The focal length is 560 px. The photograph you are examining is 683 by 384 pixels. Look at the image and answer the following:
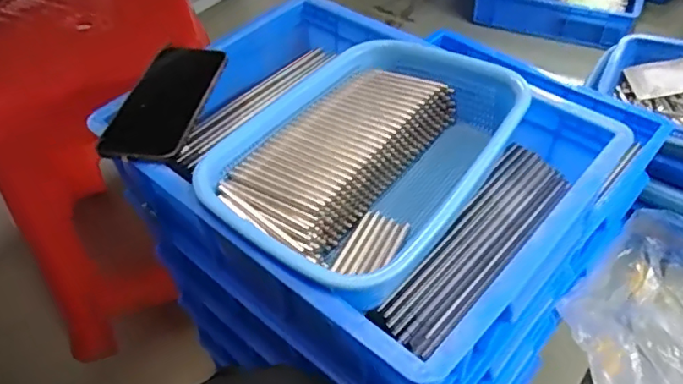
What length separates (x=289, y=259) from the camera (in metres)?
0.40

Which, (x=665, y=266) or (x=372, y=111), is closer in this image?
(x=372, y=111)

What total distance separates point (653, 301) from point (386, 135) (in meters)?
0.63

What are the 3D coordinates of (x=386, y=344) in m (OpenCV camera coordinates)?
(0.029, 0.099, 0.367)

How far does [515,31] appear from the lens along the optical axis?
60.15 inches

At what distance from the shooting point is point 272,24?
0.65 metres

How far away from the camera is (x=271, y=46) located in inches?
26.40

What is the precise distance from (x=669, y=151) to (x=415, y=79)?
0.50 m

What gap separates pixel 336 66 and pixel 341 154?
11.5 centimetres

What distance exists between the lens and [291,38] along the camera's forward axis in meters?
0.68

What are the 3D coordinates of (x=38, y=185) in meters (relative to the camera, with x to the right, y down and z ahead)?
(-0.368, -0.008, 0.684)

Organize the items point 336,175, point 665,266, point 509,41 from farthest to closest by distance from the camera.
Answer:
point 509,41 > point 665,266 > point 336,175

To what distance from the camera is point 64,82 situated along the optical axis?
65.2 cm

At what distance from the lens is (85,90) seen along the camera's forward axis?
64.3 centimetres

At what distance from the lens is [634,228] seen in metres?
0.92

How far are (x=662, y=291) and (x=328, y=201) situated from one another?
0.71 metres

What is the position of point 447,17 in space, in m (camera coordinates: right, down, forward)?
(0.310, -0.510, 1.646)

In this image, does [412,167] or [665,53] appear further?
[665,53]

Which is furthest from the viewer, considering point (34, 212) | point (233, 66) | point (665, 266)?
point (665, 266)

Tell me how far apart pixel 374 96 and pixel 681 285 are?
678mm

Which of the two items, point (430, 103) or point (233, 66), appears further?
point (233, 66)

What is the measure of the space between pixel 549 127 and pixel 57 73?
1.815 feet

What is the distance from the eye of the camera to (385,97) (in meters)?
0.57
